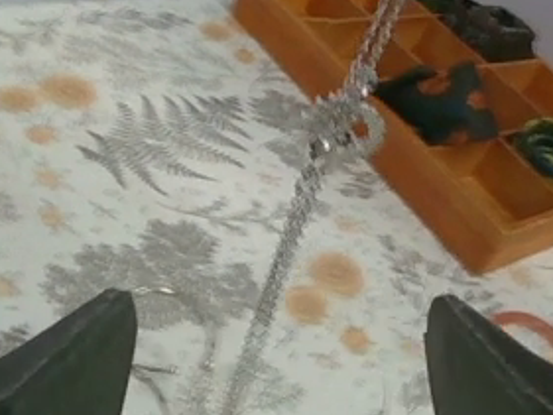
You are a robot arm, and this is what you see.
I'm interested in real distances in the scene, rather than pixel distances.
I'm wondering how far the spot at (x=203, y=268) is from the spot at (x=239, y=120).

The vector from the spot at (x=239, y=120) to the spot at (x=203, y=268) has a length of 17cm.

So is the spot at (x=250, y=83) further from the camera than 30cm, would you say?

yep

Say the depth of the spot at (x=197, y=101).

The spot at (x=197, y=101) lies at roughly 61cm from the camera.

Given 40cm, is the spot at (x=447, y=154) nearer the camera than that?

nope

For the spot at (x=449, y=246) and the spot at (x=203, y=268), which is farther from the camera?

Of the spot at (x=449, y=246) and the spot at (x=203, y=268), the one sitting further away is the spot at (x=449, y=246).

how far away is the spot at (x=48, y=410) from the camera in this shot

By my estimate, the spot at (x=48, y=410) is 10cm from the camera.

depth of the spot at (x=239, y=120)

The camera is separated from the spot at (x=239, y=120) by 61cm.

